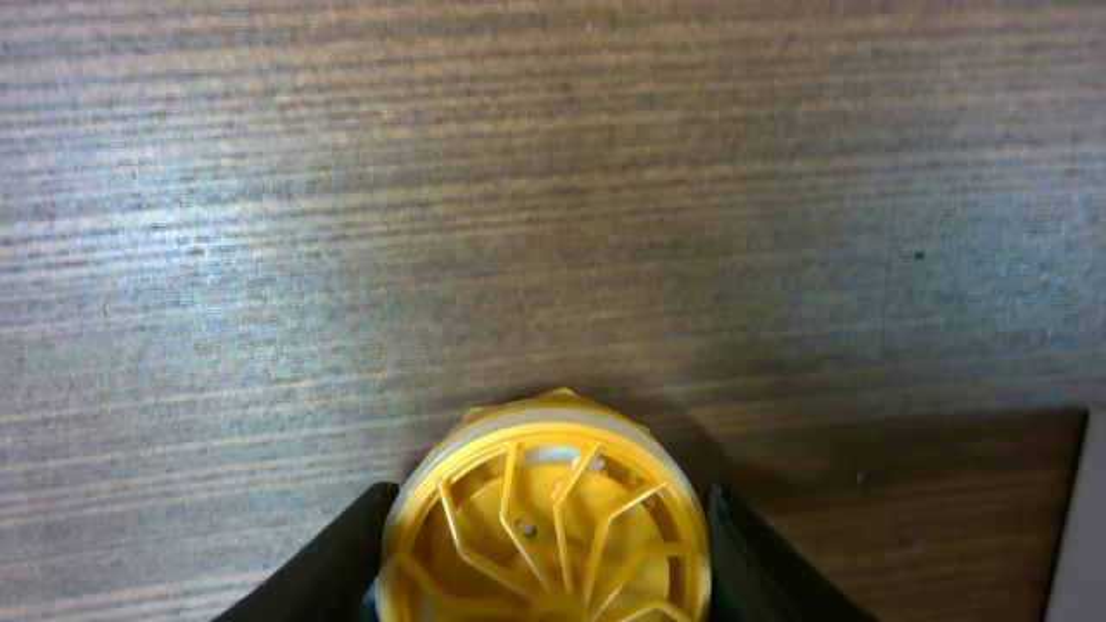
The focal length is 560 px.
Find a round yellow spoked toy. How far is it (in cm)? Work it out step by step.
Position in the image: (546, 526)
Endpoints: (394, 505), (699, 505)
Apparent size = 699 - 394 = 305 px
True size ≈ 4.5 cm
Depth = focal length * true size / apparent size = 560 * 4.5 / 305 = 8.3 cm
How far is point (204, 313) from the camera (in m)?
0.10
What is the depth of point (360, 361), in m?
0.10
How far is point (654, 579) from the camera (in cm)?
8.2
